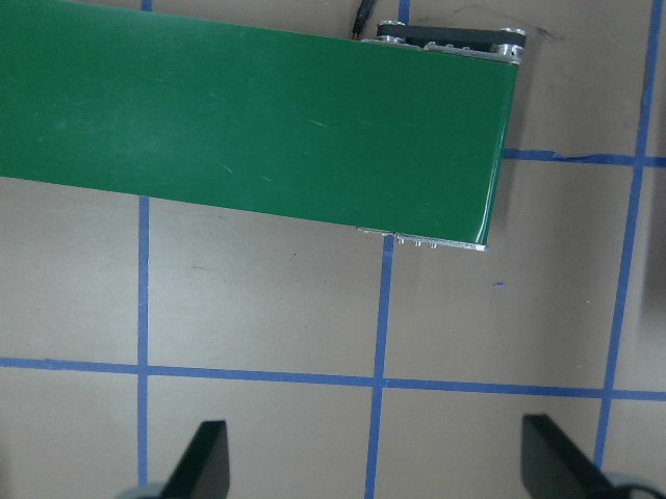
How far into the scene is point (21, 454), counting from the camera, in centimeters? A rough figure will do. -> 51 centimeters
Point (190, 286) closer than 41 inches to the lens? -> yes
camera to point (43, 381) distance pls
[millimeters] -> 503 millimeters
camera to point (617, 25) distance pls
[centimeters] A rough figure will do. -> 46 centimeters
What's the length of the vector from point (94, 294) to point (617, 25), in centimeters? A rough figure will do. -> 58 centimeters
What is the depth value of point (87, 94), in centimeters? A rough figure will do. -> 40 centimeters
